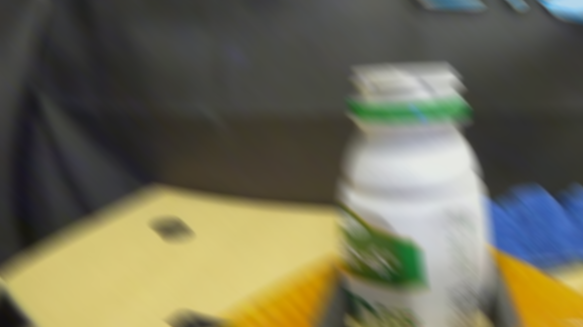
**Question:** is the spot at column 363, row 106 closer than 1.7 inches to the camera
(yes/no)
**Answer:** no

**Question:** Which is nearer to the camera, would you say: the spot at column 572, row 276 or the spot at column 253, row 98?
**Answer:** Comparing the spot at column 572, row 276 and the spot at column 253, row 98, the smaller distance from the camera belongs to the spot at column 572, row 276.

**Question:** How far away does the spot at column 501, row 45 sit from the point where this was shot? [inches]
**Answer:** From the viewpoint of this photo, the spot at column 501, row 45 is 14.5 inches away.

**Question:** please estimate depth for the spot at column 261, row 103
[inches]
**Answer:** The distance between the camera and the spot at column 261, row 103 comes out to 19.9 inches.

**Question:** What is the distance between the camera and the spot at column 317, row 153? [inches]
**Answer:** The spot at column 317, row 153 lies at roughly 19.7 inches from the camera.

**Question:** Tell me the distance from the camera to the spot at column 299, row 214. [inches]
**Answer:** Relative to the camera, the spot at column 299, row 214 sits at a depth of 20.4 inches.

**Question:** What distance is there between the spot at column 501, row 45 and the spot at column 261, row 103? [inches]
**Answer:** The distance separating the spot at column 501, row 45 and the spot at column 261, row 103 is roughly 15.7 inches.

